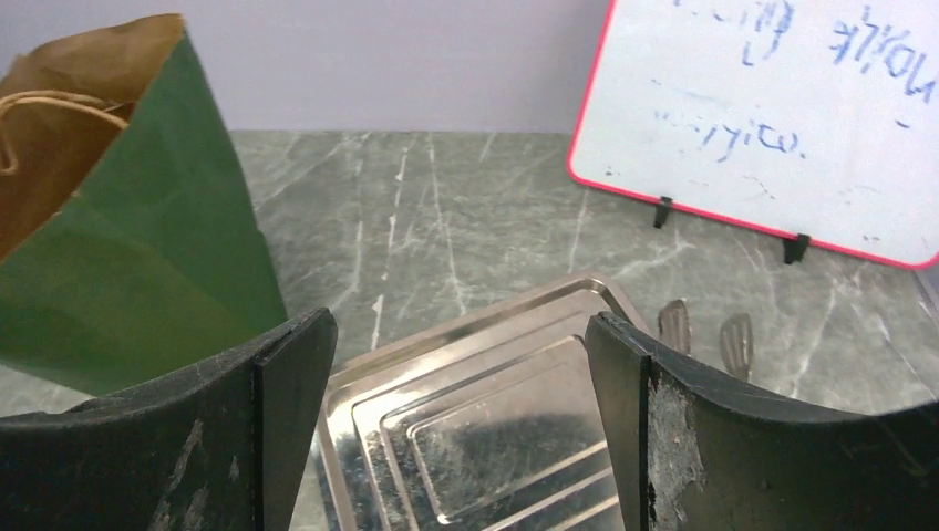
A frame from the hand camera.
Along where the gripper points, the separation between its tips and the metal tray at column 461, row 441 is 3.1 in.
